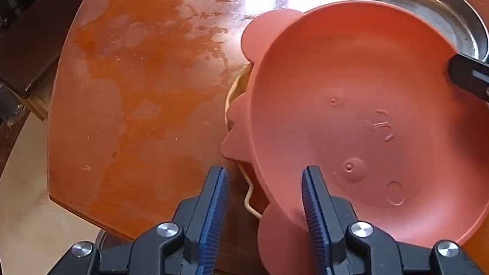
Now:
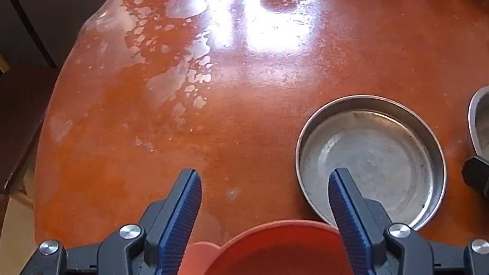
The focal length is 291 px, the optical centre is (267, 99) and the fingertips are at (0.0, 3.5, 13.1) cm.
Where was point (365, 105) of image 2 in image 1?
out of view
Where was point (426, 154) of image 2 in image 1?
[469, 31]
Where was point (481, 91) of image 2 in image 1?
out of view
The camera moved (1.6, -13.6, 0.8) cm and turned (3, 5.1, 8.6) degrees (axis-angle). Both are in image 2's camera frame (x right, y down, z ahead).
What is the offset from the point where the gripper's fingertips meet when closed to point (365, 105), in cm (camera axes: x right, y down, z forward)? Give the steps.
Match in image 1: out of view, so can't triangulate
Depth ≈ 27.3 cm
Right of the camera ≈ 9.6 cm
Down from the camera ≈ 0.6 cm
Offset = (right, down, depth) - fingertips = (9.6, 0.6, 27.3) - (0.0, 3.5, 13.1) = (9.6, -2.9, 14.2) cm
Between the fingers? no
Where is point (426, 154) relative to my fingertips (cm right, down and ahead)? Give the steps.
Match in image 1: (469, 31)
Lens distortion: too large to triangulate
Depth ≈ 24.5 cm
Right of the camera ≈ 15.2 cm
Down from the camera ≈ 5.3 cm
Offset = (right, down, depth) - fingertips = (15.2, 5.3, 24.5) - (0.0, 3.5, 13.1) = (15.2, 1.8, 11.4) cm
Between the fingers? no
